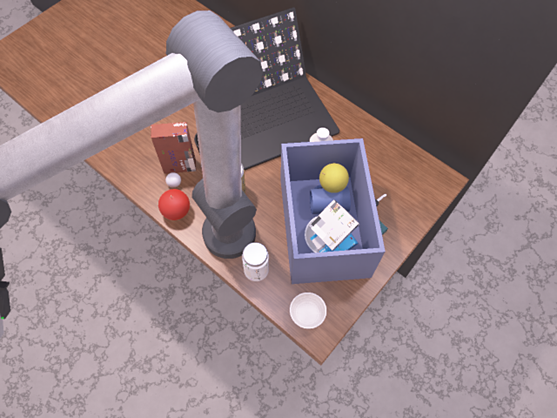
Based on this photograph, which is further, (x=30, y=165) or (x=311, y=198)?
(x=311, y=198)

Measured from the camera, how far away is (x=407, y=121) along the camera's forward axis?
1.45 m

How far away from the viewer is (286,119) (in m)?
1.46

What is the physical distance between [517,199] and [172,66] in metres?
2.06

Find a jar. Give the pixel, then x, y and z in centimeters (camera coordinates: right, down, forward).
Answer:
(255, 261), at (-5.3, 12.0, 115.3)

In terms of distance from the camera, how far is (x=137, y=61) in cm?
156.9

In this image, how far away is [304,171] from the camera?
4.389 feet

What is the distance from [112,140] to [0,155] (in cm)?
17.0

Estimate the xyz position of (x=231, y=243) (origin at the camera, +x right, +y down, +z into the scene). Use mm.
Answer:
(-116, 85, 1255)

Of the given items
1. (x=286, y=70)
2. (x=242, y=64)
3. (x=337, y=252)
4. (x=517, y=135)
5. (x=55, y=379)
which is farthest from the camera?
(x=517, y=135)

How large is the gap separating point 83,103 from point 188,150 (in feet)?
1.76

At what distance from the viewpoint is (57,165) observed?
778 mm

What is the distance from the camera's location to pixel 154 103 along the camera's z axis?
748mm

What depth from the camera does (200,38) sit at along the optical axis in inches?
28.53

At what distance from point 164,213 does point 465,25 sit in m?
0.83

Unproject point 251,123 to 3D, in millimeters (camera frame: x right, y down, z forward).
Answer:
(-76, -246, 1452)

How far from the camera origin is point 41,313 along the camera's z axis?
2.08 meters

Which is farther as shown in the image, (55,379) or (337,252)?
(55,379)
